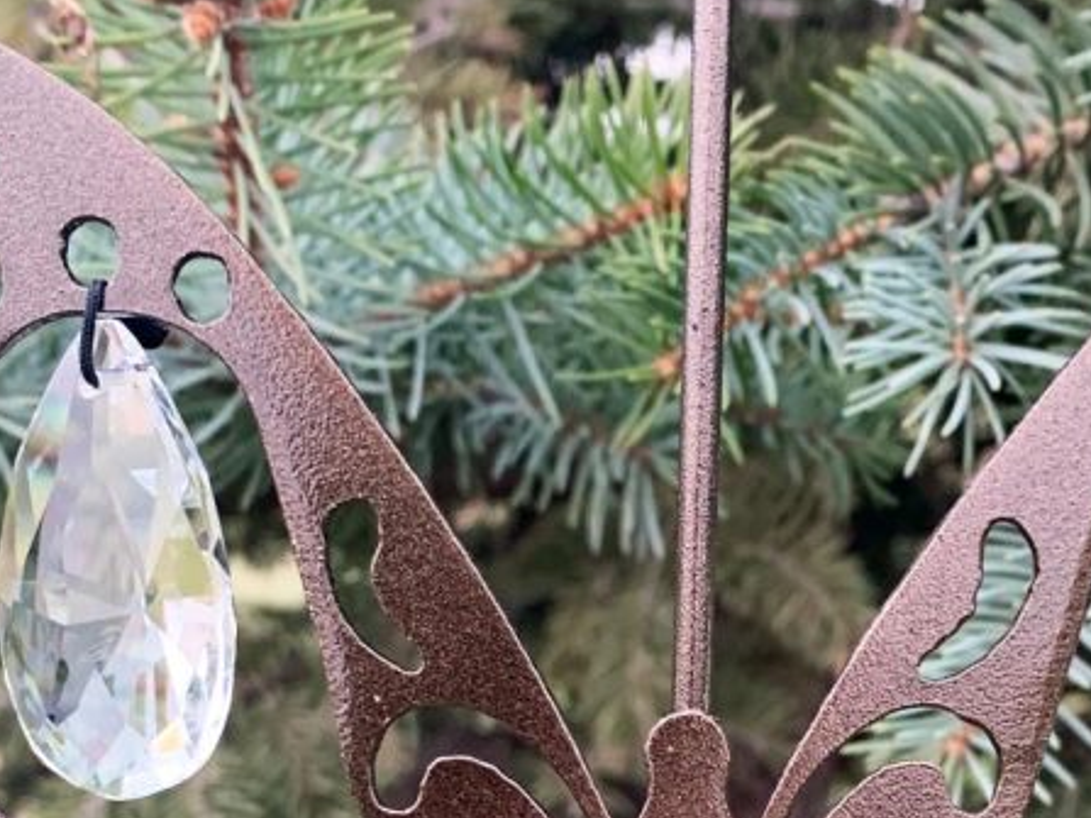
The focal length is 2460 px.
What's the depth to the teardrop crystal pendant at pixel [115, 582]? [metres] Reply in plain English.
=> The z-distance from the camera to the teardrop crystal pendant at pixel [115, 582] is 0.196 m.
